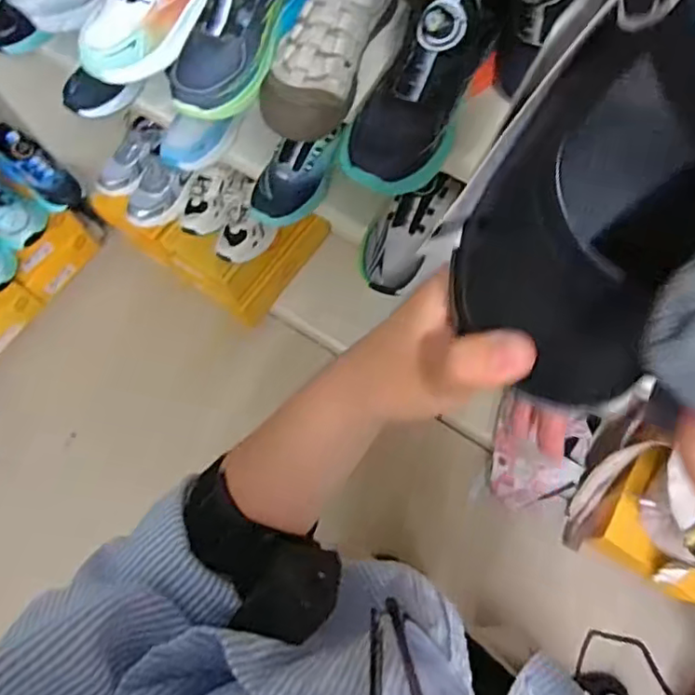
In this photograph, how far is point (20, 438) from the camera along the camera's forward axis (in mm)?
1688

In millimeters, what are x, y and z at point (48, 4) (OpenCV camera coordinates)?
(-328, -379, 591)

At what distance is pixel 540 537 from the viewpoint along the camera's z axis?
51.88 inches

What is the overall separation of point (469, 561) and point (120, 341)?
113.0 cm

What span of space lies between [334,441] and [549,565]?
1.17 meters

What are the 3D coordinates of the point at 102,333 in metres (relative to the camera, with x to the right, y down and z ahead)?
(-0.708, -0.066, 1.760)

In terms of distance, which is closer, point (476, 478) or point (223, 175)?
point (223, 175)

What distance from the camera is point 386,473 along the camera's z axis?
1.36 meters

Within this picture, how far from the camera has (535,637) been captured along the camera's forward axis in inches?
51.95

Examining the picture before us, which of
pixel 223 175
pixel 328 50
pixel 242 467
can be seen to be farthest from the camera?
pixel 223 175

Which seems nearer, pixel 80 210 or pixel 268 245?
pixel 268 245

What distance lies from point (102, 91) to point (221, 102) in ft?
1.47

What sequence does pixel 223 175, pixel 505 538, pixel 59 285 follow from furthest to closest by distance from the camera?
pixel 59 285 → pixel 505 538 → pixel 223 175

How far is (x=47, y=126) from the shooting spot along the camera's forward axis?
1.19 meters

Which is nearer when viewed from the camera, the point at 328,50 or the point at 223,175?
the point at 328,50

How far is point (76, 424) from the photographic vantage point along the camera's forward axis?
178.5 cm

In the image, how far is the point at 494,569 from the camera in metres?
1.35

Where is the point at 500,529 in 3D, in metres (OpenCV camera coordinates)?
(0.330, 0.362, 1.342)

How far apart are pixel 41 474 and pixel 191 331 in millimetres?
559

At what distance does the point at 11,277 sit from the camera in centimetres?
128.9

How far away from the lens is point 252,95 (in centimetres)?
57.9

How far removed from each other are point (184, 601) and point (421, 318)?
0.18 meters

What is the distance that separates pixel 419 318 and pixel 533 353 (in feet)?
0.19
